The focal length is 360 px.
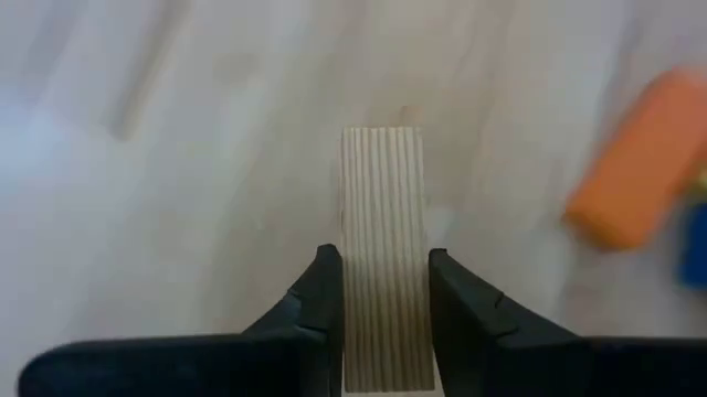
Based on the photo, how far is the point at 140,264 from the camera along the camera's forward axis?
0.13 meters

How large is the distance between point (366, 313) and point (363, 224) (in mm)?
24

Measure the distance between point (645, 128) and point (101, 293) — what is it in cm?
21.0

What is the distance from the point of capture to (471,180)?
139 mm

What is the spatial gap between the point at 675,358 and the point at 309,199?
114 mm

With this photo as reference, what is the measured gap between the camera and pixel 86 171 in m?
0.14

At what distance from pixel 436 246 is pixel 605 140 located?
82mm

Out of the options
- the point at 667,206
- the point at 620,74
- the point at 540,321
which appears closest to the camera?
the point at 540,321

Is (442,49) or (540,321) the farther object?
(442,49)

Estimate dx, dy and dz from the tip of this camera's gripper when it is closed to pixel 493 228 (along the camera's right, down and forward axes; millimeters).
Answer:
(42, -9, 27)

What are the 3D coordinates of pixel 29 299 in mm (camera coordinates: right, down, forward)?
(-119, 36, 129)

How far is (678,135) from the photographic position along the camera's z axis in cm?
13.0

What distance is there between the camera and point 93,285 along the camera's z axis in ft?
0.43

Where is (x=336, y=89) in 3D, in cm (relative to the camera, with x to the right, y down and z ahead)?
(-0.8, -4.5, 14.4)

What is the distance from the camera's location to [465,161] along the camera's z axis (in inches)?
5.53

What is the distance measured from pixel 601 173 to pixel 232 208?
138mm

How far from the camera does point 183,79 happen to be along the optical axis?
0.472 feet

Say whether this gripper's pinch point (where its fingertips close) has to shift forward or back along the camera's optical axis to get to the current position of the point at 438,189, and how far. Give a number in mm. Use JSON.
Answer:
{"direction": "forward", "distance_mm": 29}

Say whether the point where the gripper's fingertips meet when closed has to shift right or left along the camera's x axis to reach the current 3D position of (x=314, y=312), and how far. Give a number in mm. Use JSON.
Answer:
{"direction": "left", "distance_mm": 18}

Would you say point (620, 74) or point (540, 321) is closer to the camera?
point (540, 321)

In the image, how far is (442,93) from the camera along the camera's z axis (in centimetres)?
14.5

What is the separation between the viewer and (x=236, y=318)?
129 millimetres

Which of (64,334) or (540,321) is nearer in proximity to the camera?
(540,321)

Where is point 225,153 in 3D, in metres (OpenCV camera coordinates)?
(-0.051, -0.019, 0.139)

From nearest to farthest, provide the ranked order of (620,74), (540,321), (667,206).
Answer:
(540,321) < (667,206) < (620,74)

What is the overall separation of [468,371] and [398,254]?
36 millimetres

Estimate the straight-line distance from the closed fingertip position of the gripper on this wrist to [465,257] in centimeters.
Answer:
4.0
